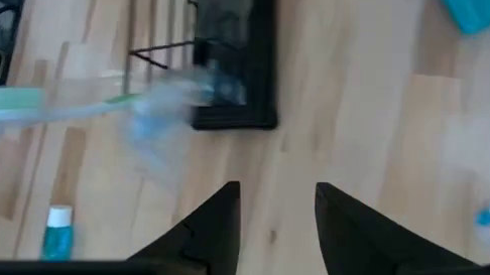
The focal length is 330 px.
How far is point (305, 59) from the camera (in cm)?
27.7
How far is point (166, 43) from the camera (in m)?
0.340
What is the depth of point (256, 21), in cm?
27.9
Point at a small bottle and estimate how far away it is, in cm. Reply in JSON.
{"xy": [57, 240], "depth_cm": 35.4}
